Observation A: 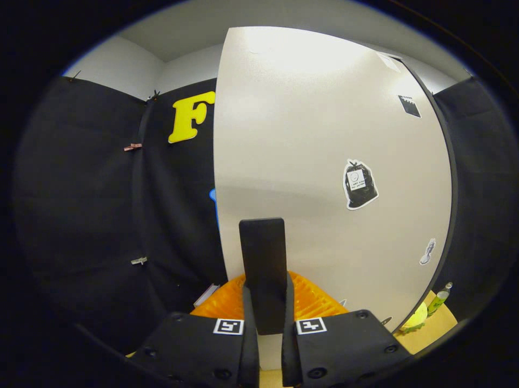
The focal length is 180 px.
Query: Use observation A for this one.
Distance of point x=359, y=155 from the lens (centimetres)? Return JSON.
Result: {"estimate_cm": 16}
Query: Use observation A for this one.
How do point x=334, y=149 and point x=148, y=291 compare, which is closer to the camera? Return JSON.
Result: {"estimate": "point x=334, y=149"}
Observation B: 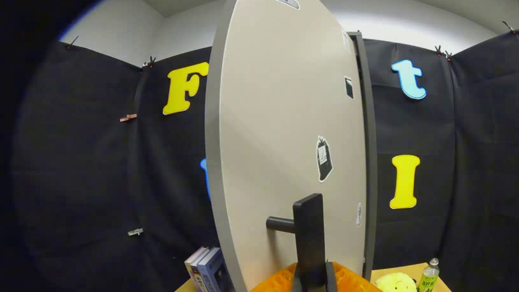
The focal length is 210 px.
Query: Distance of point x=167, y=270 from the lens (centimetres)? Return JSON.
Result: {"estimate_cm": 82}
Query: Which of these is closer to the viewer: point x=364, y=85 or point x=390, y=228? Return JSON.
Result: {"estimate": "point x=364, y=85"}
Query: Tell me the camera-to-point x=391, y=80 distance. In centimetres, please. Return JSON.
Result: {"estimate_cm": 83}
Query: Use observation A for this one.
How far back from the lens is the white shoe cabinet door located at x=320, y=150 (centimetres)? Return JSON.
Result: {"estimate_cm": 17}
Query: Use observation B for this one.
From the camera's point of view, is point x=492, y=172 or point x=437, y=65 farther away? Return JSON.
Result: {"estimate": "point x=437, y=65"}
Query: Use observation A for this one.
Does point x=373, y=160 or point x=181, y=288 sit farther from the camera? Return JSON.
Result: {"estimate": "point x=181, y=288"}
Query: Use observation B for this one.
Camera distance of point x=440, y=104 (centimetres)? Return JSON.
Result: {"estimate_cm": 76}
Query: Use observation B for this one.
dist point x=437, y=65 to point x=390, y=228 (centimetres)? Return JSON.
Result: {"estimate_cm": 107}
